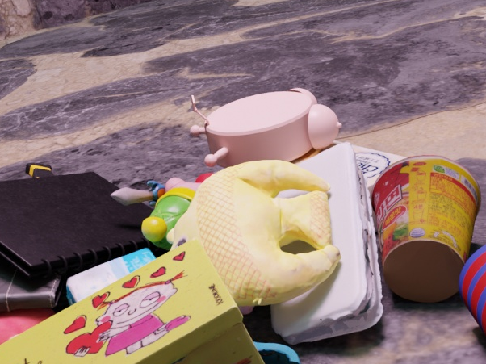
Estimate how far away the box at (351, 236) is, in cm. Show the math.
Edge pixels: (312, 154), (331, 338)
True size ≈ 16.9 cm
Size in pixels = √((331 - 312)² + (338 - 154)²) = 185 px
Focal length ≈ 740 px
Distance = focal length · true size / size in pixels = 740 · 16.9 / 185 = 67.6 cm
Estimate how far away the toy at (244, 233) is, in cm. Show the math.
Edge pixels: (168, 234), (331, 233)
True size ≈ 14.4 cm
Size in pixels = √((331 - 168)² + (234 - 233)²) = 163 px
Distance = focal length · true size / size in pixels = 740 · 14.4 / 163 = 65.4 cm
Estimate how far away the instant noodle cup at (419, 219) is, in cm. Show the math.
Edge pixels: (426, 155), (426, 302)
True size ≈ 13.2 cm
Size in pixels = 302 - 155 = 147 px
Distance = focal length · true size / size in pixels = 740 · 13.2 / 147 = 66.4 cm
